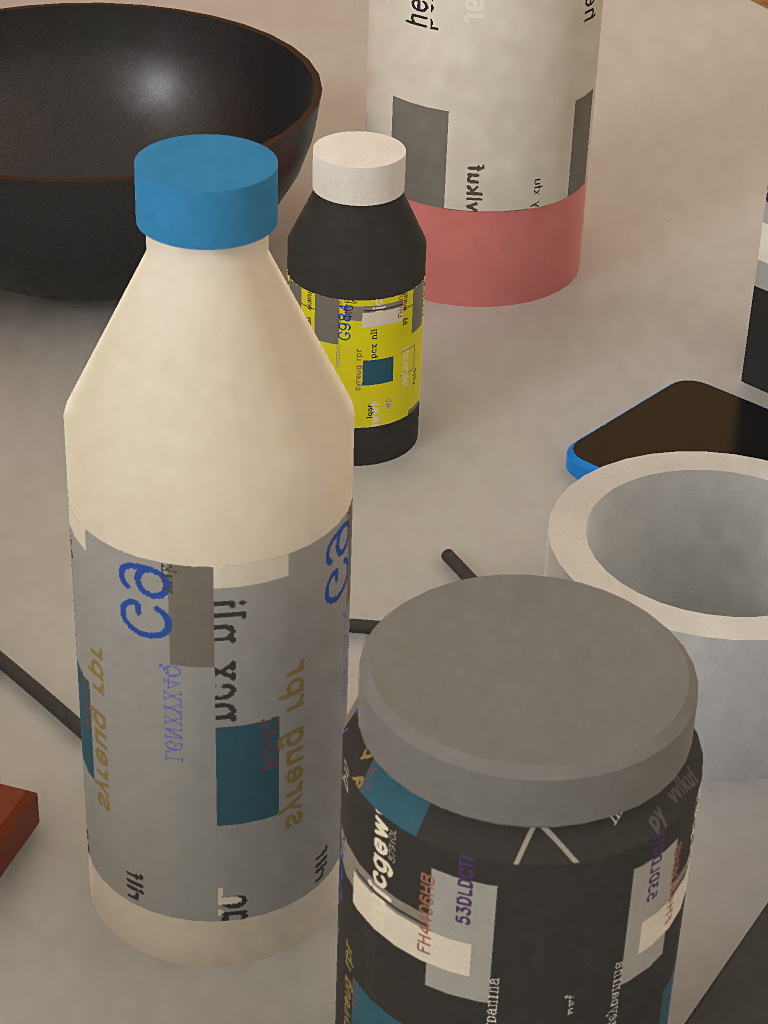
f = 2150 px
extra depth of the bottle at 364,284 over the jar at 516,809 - 12 inches.
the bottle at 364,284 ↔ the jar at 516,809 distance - 13 inches.
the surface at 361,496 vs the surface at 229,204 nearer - The surface at 229,204.
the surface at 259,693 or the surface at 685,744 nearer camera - The surface at 685,744.
